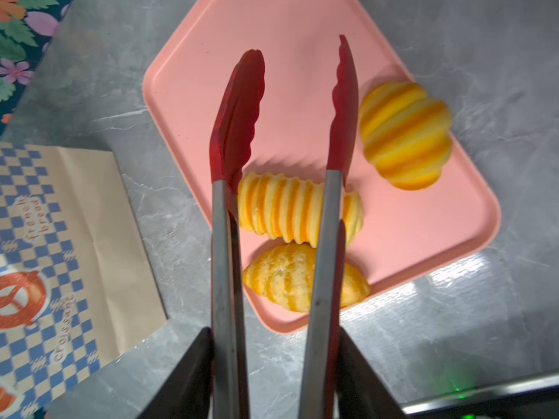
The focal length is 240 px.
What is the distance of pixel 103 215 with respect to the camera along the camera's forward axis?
0.343 meters

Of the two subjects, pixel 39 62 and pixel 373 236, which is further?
pixel 39 62

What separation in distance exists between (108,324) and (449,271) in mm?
394

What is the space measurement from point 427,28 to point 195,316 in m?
0.426

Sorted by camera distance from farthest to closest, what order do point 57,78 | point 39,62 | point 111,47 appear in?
1. point 39,62
2. point 57,78
3. point 111,47

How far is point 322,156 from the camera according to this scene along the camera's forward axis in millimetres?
263

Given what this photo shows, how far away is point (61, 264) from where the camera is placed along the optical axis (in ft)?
0.909

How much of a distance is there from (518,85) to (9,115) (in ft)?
2.923

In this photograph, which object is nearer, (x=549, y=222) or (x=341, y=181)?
(x=341, y=181)

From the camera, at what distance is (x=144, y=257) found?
38.1 centimetres

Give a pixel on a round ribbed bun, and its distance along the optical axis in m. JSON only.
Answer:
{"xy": [404, 136], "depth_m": 0.186}

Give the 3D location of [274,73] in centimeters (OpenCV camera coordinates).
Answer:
(-0.5, -14.6, 27.1)

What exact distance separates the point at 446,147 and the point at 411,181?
33 mm

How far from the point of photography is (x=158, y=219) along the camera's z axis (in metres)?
0.370

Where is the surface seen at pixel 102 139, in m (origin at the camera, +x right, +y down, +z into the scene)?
(-0.302, -0.113, 0.398)

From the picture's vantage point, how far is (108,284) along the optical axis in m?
0.320

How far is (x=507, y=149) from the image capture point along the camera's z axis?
20.8 cm

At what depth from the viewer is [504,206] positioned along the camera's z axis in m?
0.214
